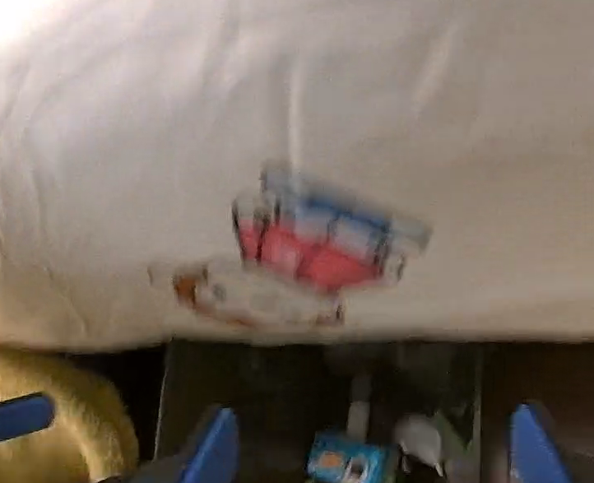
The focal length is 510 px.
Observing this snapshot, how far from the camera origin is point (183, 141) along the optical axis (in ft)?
0.393

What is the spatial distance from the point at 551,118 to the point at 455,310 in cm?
10.1

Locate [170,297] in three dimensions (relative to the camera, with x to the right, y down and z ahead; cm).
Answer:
(-5.3, 2.3, 20.8)

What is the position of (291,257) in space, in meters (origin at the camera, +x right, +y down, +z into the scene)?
(-0.002, 0.005, 0.159)

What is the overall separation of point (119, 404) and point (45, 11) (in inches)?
16.52

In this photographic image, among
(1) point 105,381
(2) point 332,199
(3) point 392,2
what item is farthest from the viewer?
(1) point 105,381

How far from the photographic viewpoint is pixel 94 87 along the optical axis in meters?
0.109

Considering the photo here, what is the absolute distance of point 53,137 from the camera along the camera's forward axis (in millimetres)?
124

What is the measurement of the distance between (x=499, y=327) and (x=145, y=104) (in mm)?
153

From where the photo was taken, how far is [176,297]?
0.207 meters

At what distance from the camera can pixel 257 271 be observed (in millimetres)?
171

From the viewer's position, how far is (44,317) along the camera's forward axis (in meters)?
0.248

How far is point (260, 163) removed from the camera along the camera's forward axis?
0.401 ft

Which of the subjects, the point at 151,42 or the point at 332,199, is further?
the point at 332,199

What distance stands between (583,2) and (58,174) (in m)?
0.137

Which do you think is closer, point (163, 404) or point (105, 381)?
point (163, 404)

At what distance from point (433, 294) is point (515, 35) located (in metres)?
0.105

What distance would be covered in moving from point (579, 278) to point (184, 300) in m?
0.152

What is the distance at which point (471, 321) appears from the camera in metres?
0.186

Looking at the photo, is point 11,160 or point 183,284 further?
point 183,284

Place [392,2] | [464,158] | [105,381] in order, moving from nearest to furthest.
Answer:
[392,2] → [464,158] → [105,381]

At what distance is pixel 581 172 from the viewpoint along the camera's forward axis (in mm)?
102

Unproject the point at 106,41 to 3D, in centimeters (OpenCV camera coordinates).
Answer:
(-4.3, -4.4, 10.0)
